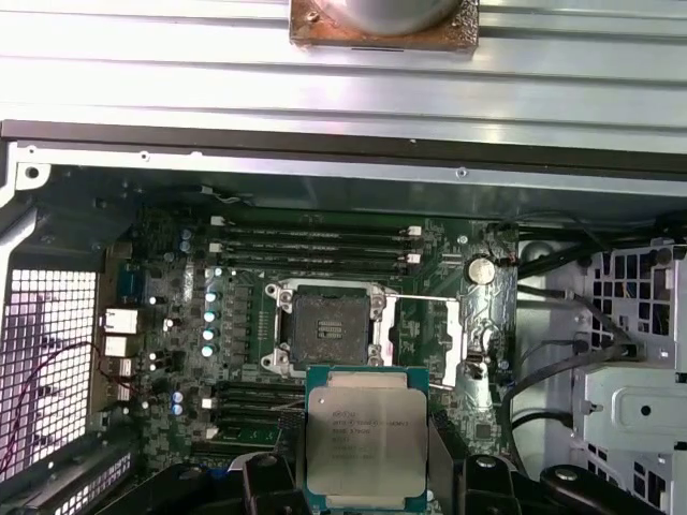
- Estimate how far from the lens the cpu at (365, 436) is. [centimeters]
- 15.1 centimeters.
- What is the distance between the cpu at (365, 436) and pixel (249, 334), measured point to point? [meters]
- 0.194 meters.
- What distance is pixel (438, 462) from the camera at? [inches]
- 5.2 inches.
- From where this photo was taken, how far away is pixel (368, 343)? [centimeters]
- 32.6 centimeters.
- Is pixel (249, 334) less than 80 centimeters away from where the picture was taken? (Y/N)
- Y.
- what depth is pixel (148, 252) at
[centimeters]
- 33.1 centimeters.
